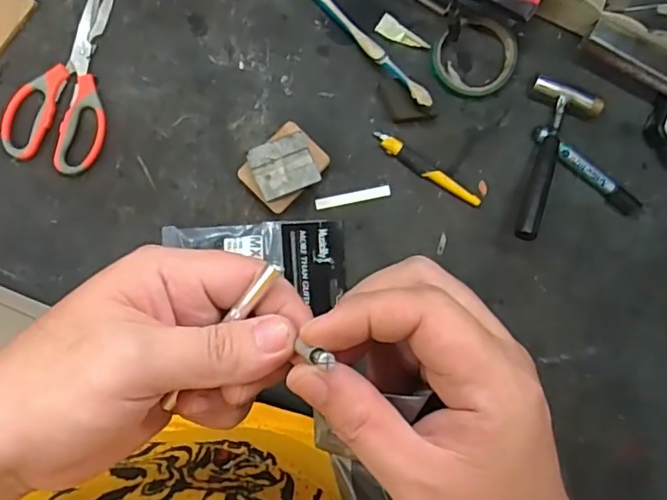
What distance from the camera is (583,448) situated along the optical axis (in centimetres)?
62.5

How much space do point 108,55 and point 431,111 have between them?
336 millimetres

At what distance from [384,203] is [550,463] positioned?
41.2 centimetres

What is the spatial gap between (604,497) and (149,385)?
58.3cm

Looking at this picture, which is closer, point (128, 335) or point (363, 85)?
point (128, 335)

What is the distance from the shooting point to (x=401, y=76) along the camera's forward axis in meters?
0.59

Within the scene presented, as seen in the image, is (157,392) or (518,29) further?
(518,29)

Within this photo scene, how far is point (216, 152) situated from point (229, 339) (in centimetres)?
39.6

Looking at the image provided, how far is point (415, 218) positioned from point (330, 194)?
3.73 inches

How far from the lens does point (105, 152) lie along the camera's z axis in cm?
58.7

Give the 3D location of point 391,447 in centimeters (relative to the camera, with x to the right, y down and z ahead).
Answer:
(2.2, 7.6, 21.8)

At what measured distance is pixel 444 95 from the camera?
613mm

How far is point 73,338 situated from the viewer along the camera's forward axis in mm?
214

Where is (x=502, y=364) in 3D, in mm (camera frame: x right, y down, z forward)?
(62, 42, 207)

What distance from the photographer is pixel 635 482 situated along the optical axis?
2.026ft

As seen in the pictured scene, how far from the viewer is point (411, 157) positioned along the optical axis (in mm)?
605

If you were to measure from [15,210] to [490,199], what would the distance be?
0.49m

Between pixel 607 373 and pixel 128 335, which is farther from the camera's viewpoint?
pixel 607 373

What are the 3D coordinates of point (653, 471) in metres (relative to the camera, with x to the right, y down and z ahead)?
(0.353, 0.245, 0.619)

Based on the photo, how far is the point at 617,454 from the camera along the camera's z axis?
622 millimetres

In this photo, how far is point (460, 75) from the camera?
2.028ft
